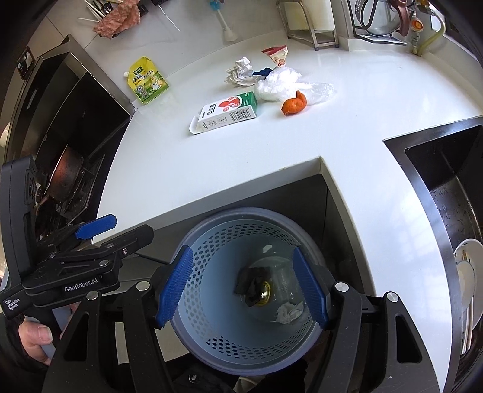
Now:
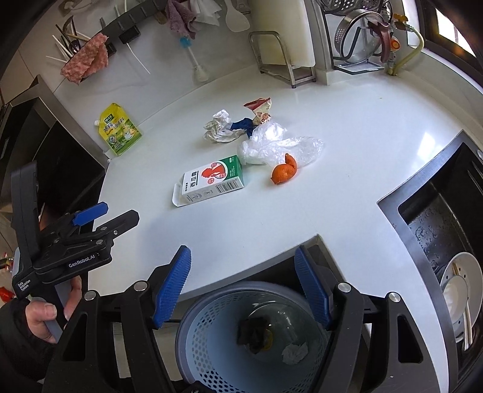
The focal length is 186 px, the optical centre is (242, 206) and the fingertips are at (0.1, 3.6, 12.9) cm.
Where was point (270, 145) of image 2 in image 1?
[283, 84]
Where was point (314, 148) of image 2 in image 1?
[324, 90]
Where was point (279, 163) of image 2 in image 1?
[290, 97]
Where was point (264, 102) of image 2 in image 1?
[280, 49]
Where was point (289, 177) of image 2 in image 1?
[298, 110]
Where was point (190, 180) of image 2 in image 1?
[207, 110]
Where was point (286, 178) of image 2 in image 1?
[295, 110]
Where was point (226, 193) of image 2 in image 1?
[239, 122]
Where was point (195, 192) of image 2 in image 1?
[210, 119]
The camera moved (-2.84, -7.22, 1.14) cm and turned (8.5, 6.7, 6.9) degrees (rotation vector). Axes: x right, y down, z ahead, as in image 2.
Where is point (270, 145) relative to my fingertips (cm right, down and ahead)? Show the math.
In image 1: (283, 84)
Lens distortion: too large to triangulate
Depth ≈ 27.3 cm
Right of the camera ≈ 4.3 cm
Down from the camera ≈ -9.4 cm
Offset = (right, down, depth) - fingertips = (4.3, -9.4, 27.3) - (0.1, 3.6, 12.9) = (4.2, -13.0, 14.4) cm
Would the fingertips close on that exact spot? no
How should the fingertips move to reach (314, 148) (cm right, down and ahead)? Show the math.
In image 1: (324, 90)
Lens distortion: too large to triangulate
Depth ≈ 26.3 cm
Right of the camera ≈ 11.1 cm
Down from the camera ≈ -9.0 cm
Offset = (right, down, depth) - fingertips = (11.1, -9.0, 26.3) - (0.1, 3.6, 12.9) = (11.0, -12.6, 13.4) cm
Would the fingertips close on that exact spot? no
